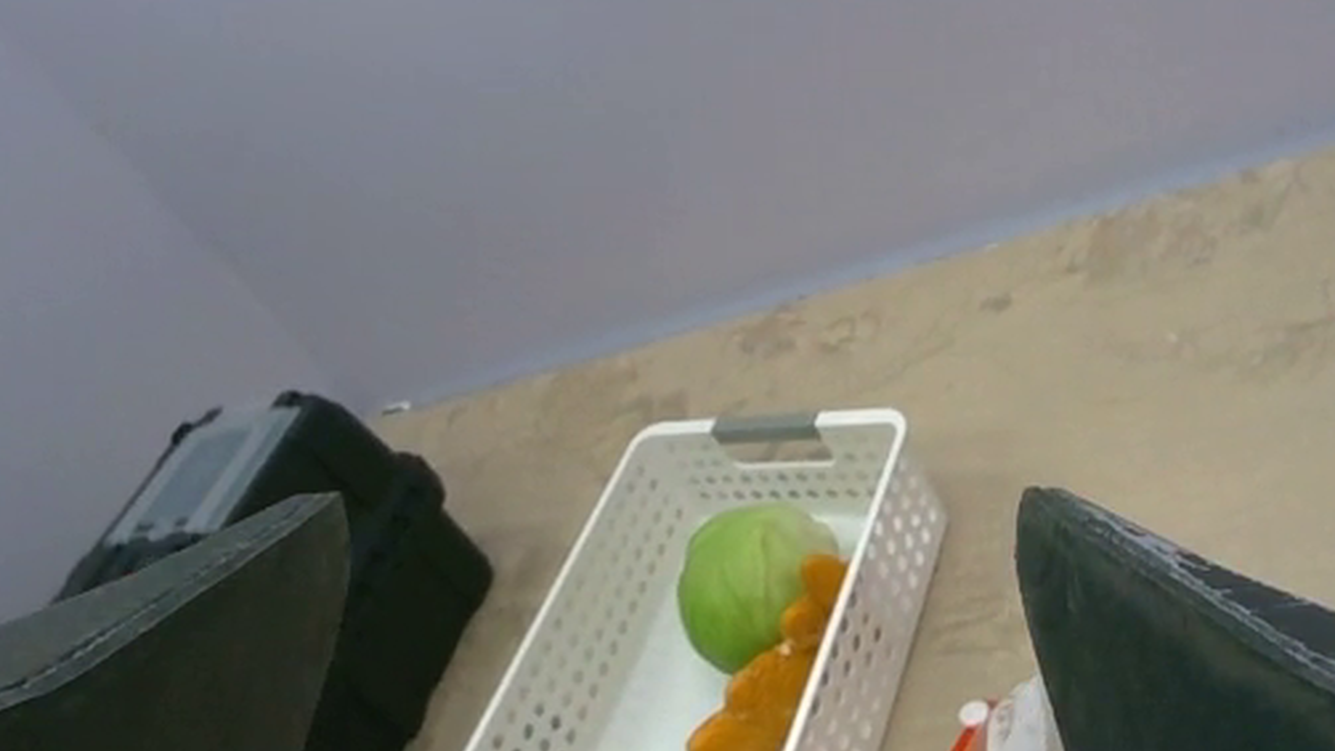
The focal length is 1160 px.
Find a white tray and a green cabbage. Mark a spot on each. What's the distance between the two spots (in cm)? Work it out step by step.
White tray: pixel (609, 691), depth ≈ 71.4 cm
Green cabbage: pixel (749, 545), depth ≈ 63.7 cm
Difference in the image plane ≈ 14.0 cm
Depth difference = 71.4 - 63.7 = 7.7 cm
Total distance = sqrt(difference in the image plane^2 + depth difference^2) = sqrt(14.0^2 + 7.7^2) = 16.0 cm
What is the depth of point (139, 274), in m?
1.072
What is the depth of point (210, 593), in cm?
10.1
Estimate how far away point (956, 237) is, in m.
0.893
